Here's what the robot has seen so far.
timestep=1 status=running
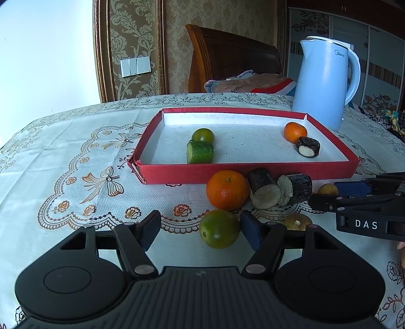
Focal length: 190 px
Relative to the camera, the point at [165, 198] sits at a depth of 20.7 centimetres.
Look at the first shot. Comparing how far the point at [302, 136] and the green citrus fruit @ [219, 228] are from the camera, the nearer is the green citrus fruit @ [219, 228].
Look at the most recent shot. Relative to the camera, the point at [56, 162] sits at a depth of 26.8 centimetres.
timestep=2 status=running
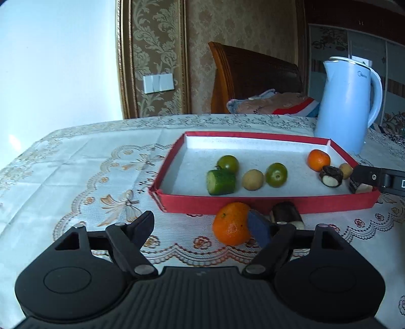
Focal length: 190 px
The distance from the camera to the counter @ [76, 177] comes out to 28.9 centimetres.
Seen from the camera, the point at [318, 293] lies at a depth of 4.1 centimetres.
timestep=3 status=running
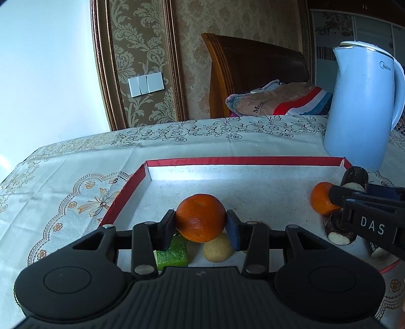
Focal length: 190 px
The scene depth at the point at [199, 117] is 115.1 centimetres.
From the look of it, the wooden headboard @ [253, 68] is 119.6 centimetres from the camera.
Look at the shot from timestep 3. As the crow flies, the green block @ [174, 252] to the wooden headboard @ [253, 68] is 137.2 centimetres.
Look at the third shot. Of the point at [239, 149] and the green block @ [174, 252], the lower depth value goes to the green block @ [174, 252].
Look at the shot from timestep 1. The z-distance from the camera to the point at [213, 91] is 111.3 centimetres.
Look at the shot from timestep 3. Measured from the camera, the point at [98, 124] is 74.3 centimetres away.
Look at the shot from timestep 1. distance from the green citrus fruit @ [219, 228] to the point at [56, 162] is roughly 30.6 centimetres
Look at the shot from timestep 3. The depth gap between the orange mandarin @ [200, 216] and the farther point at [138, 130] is 37.4 centimetres.
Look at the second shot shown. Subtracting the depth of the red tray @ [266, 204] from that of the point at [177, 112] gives 84.8 centimetres.
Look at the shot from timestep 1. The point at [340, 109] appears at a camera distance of 37.4 centimetres.
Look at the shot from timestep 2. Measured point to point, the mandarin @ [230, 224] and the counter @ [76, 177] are 28.3 centimetres apart.
